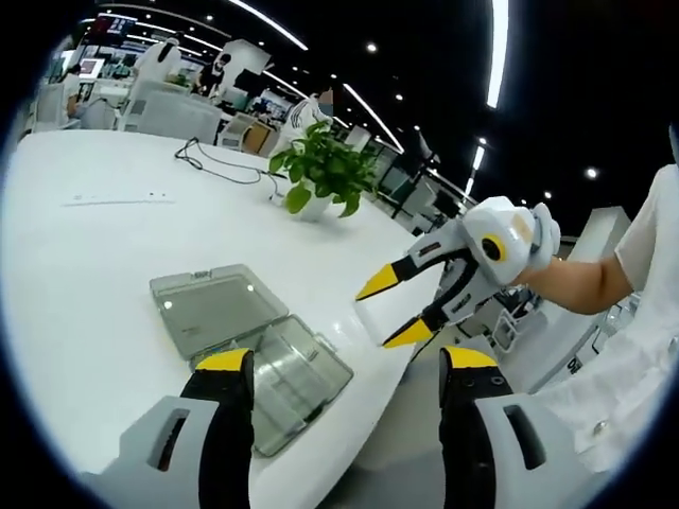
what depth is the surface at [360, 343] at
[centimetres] 37.5 centimetres
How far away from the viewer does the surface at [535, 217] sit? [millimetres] 140 millimetres
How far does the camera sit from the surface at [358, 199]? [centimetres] 67.1 centimetres
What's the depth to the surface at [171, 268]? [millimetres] 258 millimetres
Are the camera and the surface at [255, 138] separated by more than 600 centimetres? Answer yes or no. no
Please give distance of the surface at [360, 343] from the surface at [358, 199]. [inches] 17.3 inches
